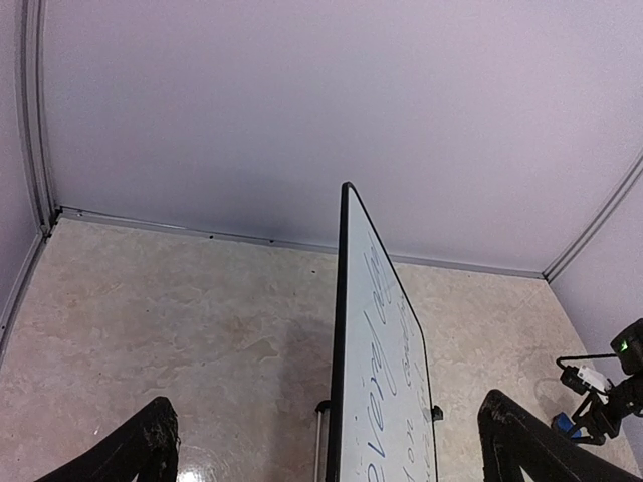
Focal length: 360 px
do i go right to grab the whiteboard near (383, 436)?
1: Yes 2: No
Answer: 1
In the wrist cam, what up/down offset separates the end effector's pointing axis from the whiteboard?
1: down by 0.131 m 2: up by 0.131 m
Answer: 1
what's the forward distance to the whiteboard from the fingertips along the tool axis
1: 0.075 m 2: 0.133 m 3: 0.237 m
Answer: 1
